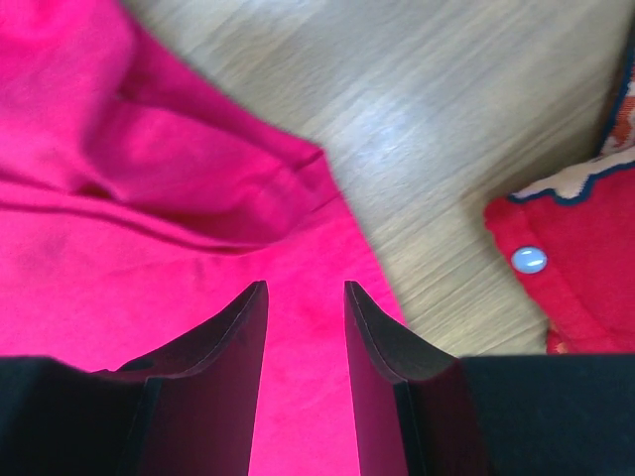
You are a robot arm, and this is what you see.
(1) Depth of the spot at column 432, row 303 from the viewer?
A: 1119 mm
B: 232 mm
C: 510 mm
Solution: B
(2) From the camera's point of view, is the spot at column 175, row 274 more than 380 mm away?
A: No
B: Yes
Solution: A
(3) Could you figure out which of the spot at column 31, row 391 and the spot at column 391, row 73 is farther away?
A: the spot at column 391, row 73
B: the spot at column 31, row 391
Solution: A
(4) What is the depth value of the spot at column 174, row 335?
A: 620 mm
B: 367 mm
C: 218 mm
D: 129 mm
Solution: C
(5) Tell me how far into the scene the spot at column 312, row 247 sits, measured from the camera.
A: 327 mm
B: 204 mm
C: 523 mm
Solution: B
